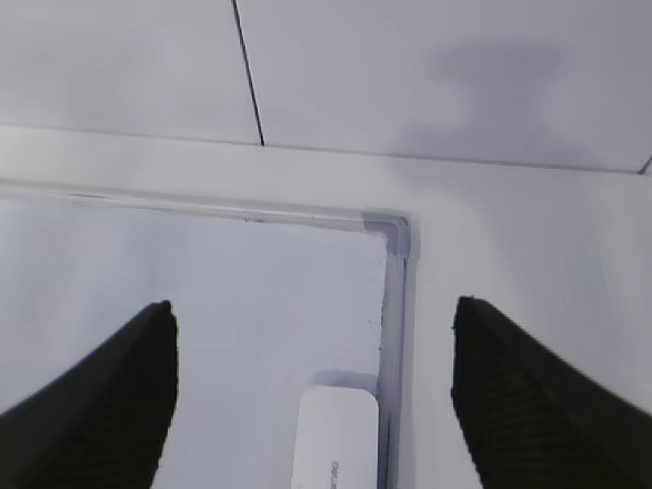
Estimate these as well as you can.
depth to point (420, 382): 47.2 centimetres
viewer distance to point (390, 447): 44.2 centimetres
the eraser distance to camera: 41.5 centimetres
